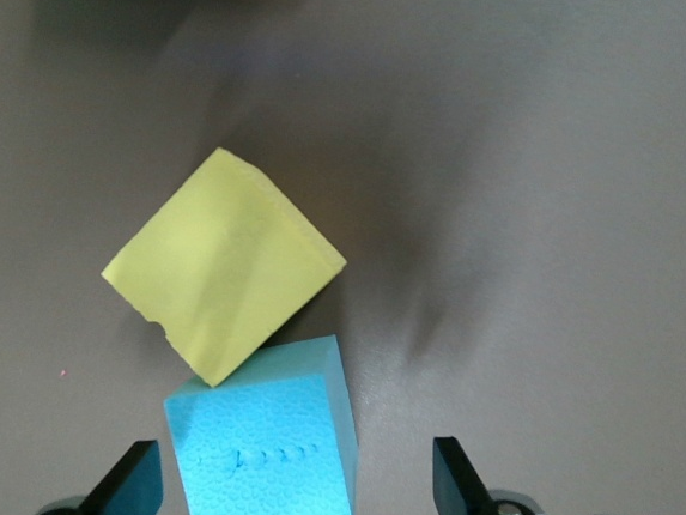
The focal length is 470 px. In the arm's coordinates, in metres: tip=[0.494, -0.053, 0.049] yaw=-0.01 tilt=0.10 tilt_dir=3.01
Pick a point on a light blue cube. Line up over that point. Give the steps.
Light blue cube: at (265, 459)
Going straight down, the gripper lands at: (298, 449)
Gap right in the picture ≈ -0.012 m
Gap up in the picture ≈ -0.003 m
Picture right, in the arm's axes = (cos(yaw), sin(yaw)) = (cos(-0.01), sin(-0.01)) = (1.000, -0.010)
Picture up, in the arm's axes = (-sin(yaw), cos(yaw)) = (0.010, 1.000)
Move = gap right × picture right + gap up × picture up = -0.012 × (1.000, -0.010) + (-0.003) × (0.010, 1.000) = (-0.012, -0.003) m
New position = tip + move = (0.494, -0.053) + (-0.012, -0.003) = (0.482, -0.056) m
Length of the move = √((-0.012)² + (-0.003)²) = 0.012 m
Lined up before the move (within 0.02 m)? 0.012 < 0.02, so yes
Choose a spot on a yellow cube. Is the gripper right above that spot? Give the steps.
Yellow cube: at (224, 279)
Going straight down, the gripper lands at: (298, 449)
Gap right in the picture ≈ -0.025 m
Gap up in the picture ≈ 0.061 m
Picture right, in the arm's axes = (cos(yaw), sin(yaw)) = (cos(-0.01), sin(-0.01)) = (1.000, -0.010)
Picture up, in the arm's axes = (-sin(yaw), cos(yaw)) = (0.010, 1.000)
Move = gap right × picture right + gap up × picture up = -0.025 × (1.000, -0.010) + 0.061 × (0.010, 1.000) = (-0.024, 0.061) m
New position = tip + move = (0.494, -0.053) + (-0.024, 0.061) = (0.470, 0.008) m
Length of the move = √((-0.024)² + 0.061²) = 0.066 m
Lined up (within 0.02 m)? 0.066 ≥ 0.02, so no
